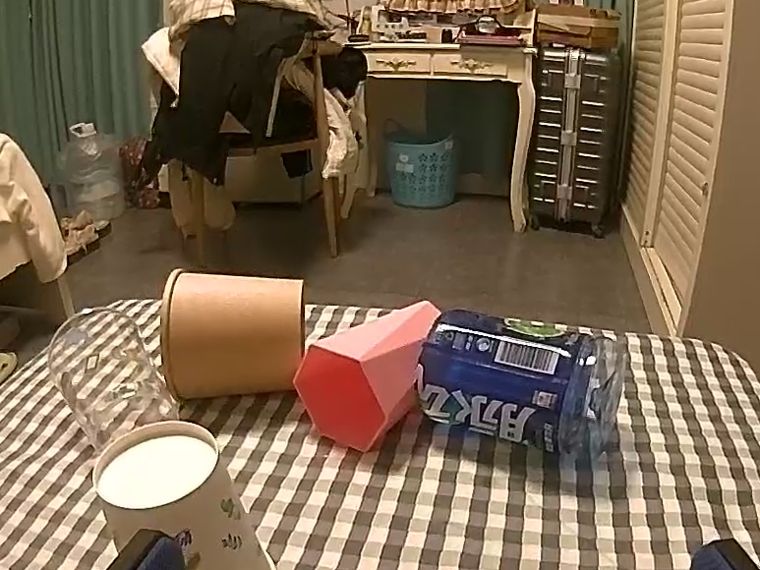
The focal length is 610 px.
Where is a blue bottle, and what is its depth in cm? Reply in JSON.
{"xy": [535, 383], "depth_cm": 31.3}
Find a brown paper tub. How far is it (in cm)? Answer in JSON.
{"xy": [229, 330], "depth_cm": 34.9}
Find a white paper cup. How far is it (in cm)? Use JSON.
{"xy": [163, 477], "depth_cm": 20.8}
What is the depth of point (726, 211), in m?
1.03
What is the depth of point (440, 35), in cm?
203.8
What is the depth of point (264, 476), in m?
0.33
